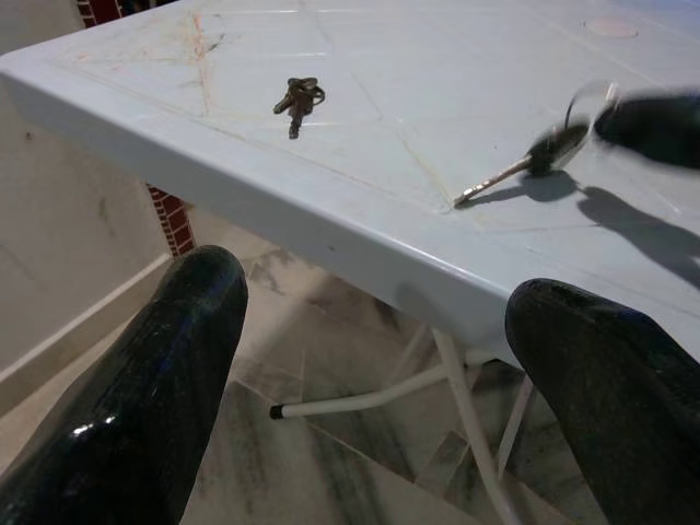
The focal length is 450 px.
does pixel x=585, y=311 sit closer to the lens than pixel x=617, y=221 does
Yes or no? Yes
Tell me the distance between the camera and pixel x=178, y=83. (Unit: inches) Leave out the unit. 12
How far is pixel x=67, y=277 from pixel x=617, y=221? (Unit: inches) Leave out the unit. 38
More than 9 in between the camera and pixel x=178, y=54? Yes or no? Yes
Compute the depth of pixel x=67, y=277 in camera coordinates. (Unit: inches) Leave out the unit. 35
If I'm looking through this camera, how far away is pixel x=223, y=370? (Unit: inches) Leave out the unit. 3
depth of pixel x=303, y=135
(Unit: inches) Leave out the unit. 11
